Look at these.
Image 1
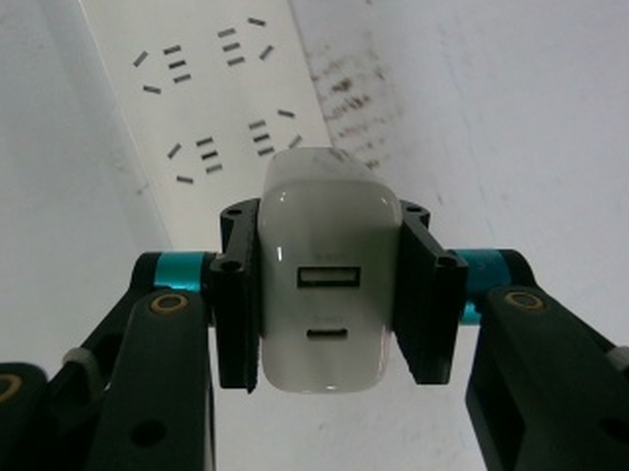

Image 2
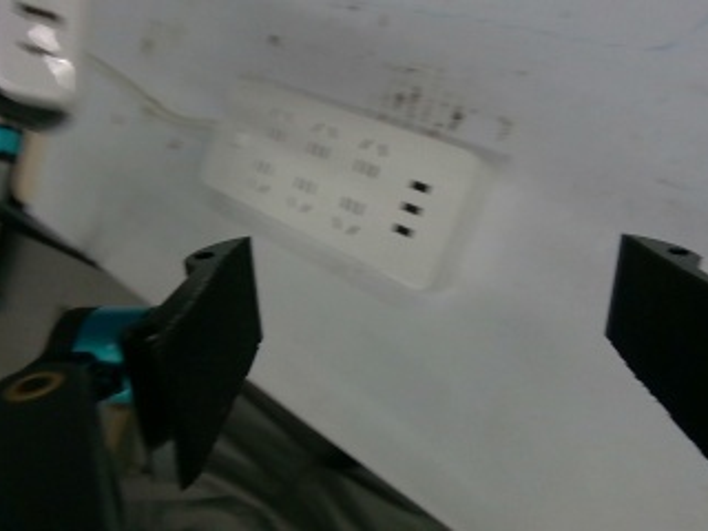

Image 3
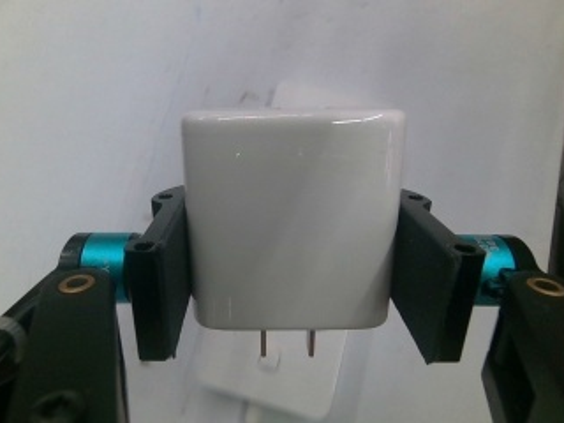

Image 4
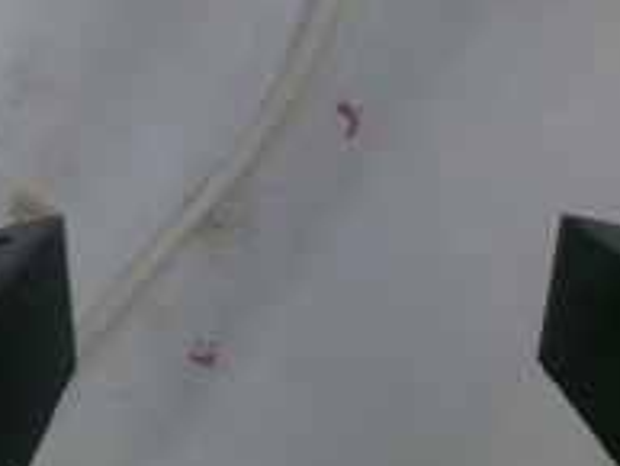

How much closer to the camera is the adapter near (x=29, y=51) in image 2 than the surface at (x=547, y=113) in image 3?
13.4 cm.

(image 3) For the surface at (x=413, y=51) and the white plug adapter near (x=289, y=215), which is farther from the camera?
The surface at (x=413, y=51).

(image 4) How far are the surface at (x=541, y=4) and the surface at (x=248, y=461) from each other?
18.0 cm.

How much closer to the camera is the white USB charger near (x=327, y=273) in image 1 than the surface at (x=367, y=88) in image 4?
12.7 cm.

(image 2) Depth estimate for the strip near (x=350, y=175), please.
31.5 cm.

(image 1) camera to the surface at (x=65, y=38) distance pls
19.6 cm.

